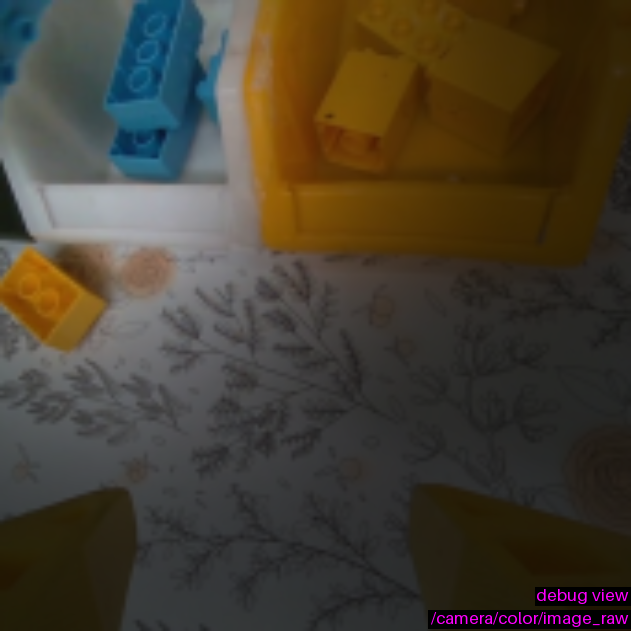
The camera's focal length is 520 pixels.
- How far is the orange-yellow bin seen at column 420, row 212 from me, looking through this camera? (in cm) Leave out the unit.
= 18.7
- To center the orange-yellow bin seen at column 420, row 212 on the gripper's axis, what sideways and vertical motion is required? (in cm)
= right by 5.6; up by 2.7
